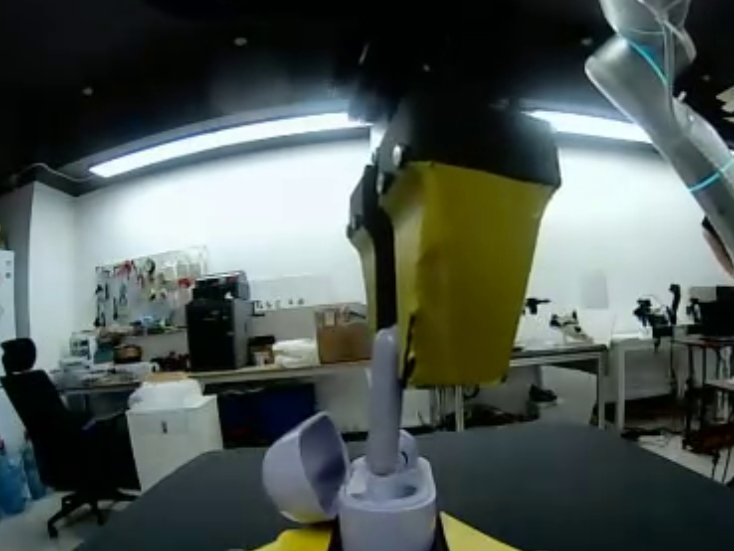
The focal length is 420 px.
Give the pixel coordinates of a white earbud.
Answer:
[384, 402]

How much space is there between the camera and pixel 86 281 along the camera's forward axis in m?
3.29

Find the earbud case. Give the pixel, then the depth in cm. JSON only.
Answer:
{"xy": [386, 538], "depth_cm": 7.5}

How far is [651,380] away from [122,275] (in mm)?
4665

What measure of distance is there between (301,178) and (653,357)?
3.31 m

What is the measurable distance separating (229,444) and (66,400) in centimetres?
184.4

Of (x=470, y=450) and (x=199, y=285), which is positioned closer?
(x=470, y=450)

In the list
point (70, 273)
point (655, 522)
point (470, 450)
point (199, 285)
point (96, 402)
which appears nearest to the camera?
point (655, 522)

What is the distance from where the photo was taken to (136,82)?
282.1 cm

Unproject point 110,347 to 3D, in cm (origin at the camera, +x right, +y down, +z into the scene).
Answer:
(-219.9, 49.9, 307.4)

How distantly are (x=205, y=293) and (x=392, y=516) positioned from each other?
292.8 centimetres

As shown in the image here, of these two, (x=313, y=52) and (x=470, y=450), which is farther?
(x=313, y=52)

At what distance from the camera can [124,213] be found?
339.4 centimetres

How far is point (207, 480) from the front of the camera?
511 millimetres

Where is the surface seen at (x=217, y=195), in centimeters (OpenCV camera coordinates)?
(-124.7, -70.7, 336.1)

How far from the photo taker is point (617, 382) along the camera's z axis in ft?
8.38

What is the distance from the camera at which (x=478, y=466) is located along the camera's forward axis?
1.609ft

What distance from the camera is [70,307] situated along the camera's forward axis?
10.458 ft

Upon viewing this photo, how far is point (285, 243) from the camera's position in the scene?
324.6 centimetres
